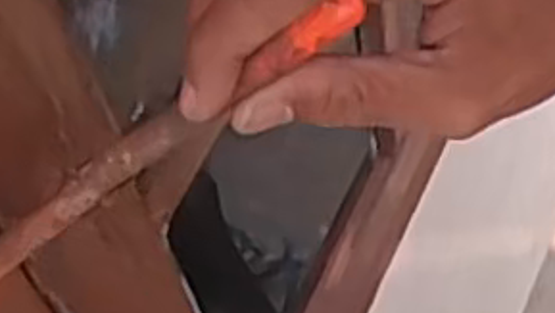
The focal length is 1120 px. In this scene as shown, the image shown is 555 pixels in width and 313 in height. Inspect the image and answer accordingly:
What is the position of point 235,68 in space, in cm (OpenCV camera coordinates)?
(-1.0, -2.1, 26.3)

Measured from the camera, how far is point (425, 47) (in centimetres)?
28.5

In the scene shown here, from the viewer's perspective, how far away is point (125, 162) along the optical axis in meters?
0.307

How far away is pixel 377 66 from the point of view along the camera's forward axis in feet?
0.918

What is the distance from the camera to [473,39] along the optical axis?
0.280 metres

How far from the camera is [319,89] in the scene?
274mm

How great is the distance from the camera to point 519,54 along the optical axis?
0.921 feet

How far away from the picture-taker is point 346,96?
0.906 feet

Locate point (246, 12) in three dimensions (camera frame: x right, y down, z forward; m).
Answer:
(-0.007, -0.033, 0.255)

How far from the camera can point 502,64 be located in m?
0.283

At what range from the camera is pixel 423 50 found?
284 millimetres

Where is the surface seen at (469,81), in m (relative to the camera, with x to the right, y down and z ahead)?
(0.049, -0.019, 0.284)
